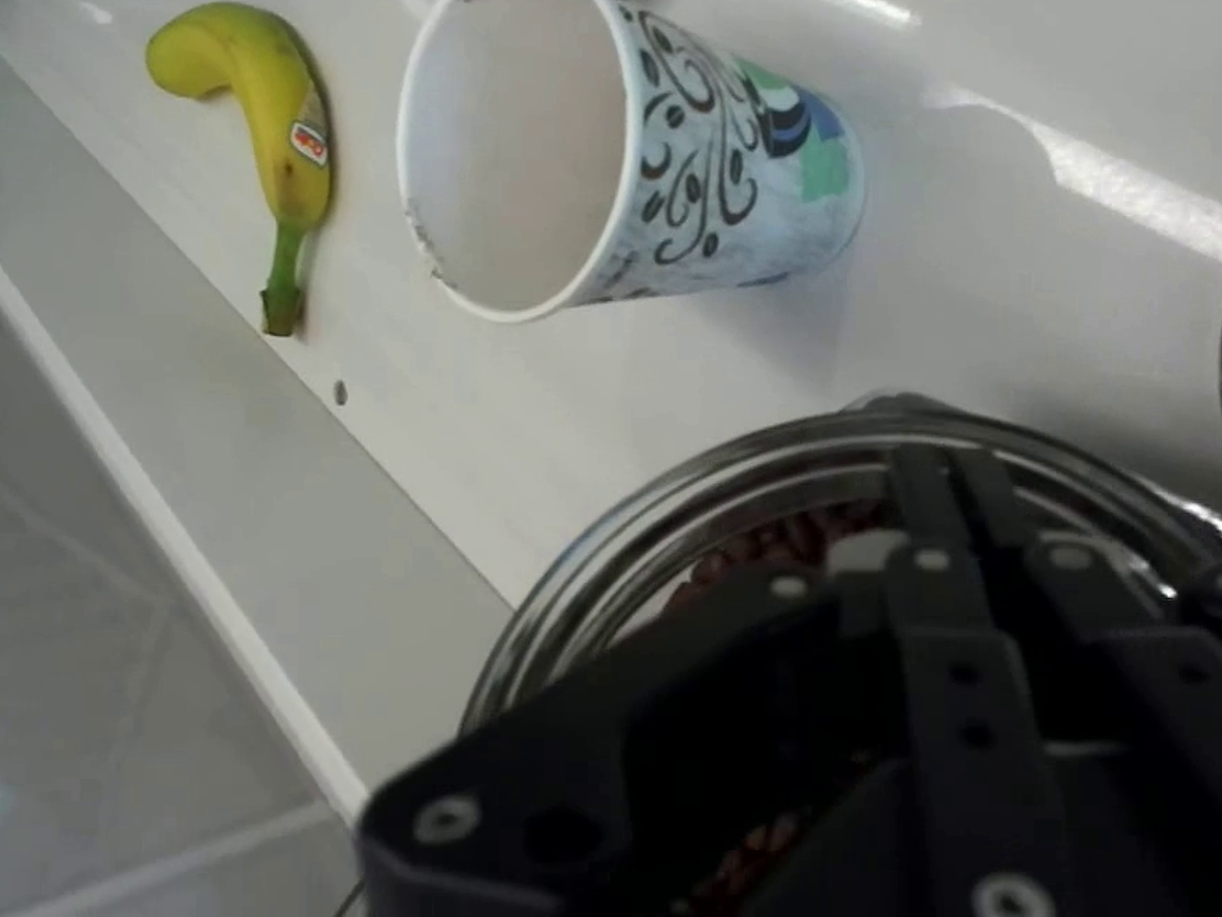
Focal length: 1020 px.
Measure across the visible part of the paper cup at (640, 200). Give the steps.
Real span ≈ 11.2 cm
Endpoints: (407, 72), (780, 278)
Apparent span = √((780 − 407)² + (278 − 72)²) = 426 px
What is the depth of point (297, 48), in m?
0.490
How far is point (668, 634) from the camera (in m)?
0.112
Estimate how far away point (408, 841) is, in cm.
8.2
